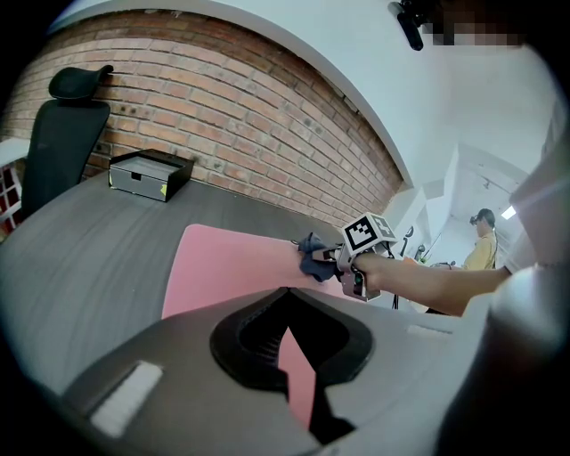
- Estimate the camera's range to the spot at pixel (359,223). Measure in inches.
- 9.4 inches.
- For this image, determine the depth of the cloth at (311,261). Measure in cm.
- 34.3 centimetres.
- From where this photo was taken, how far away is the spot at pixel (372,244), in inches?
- 8.1 inches.
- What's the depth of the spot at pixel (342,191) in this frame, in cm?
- 83.7 centimetres.
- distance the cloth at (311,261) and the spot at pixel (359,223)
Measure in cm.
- 16.1 centimetres.
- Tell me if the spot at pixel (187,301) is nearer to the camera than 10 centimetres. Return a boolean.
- False
